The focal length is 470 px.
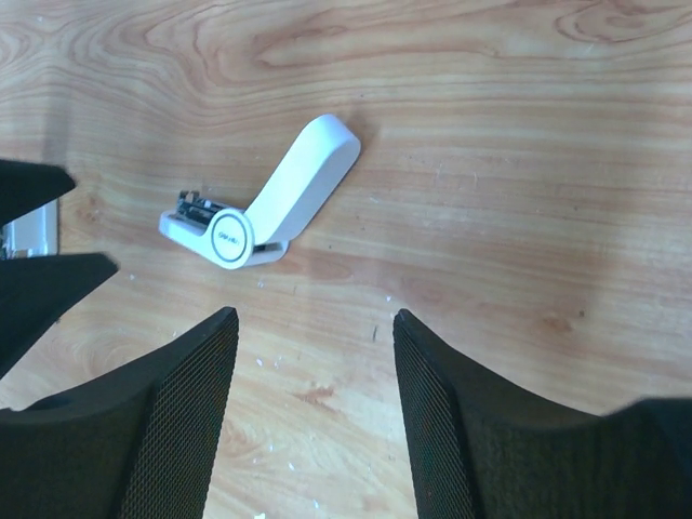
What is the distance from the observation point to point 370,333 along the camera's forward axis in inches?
7.85

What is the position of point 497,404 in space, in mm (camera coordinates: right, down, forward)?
(24, 23, 75)

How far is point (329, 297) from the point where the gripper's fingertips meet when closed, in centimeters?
5.9

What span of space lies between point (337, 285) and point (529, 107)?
102 mm

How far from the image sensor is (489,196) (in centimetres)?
16.7

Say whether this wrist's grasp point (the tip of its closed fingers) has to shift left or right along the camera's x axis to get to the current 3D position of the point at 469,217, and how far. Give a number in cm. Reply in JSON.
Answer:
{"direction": "right", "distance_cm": 5.5}

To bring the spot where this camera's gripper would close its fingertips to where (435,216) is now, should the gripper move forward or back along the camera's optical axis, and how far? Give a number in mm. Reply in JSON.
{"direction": "forward", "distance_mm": 29}

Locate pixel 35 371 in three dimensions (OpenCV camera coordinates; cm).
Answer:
(-25.0, 9.0, 36.4)

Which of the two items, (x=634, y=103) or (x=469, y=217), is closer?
(x=634, y=103)

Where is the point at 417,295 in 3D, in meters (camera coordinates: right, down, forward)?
(0.028, 0.014, 0.186)

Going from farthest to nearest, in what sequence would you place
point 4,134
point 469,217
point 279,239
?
point 4,134 → point 279,239 → point 469,217

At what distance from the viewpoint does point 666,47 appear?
5.35 inches

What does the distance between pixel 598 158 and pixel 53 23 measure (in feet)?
1.071

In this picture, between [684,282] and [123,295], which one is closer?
[684,282]

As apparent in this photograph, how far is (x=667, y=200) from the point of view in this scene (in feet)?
0.462

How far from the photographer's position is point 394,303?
0.192 metres

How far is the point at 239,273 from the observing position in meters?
0.234

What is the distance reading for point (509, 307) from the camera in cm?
16.8

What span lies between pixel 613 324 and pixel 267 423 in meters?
0.165

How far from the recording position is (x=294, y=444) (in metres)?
0.230

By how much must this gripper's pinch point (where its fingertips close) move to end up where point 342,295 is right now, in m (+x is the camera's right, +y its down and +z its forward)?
(0.008, -0.003, 0.055)

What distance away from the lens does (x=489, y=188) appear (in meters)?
0.167

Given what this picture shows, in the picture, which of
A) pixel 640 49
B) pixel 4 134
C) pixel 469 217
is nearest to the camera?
pixel 640 49

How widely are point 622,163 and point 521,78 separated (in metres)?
0.043

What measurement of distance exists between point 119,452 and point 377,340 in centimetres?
14.1

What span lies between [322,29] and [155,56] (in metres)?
0.108

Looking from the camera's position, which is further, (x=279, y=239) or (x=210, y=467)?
(x=279, y=239)
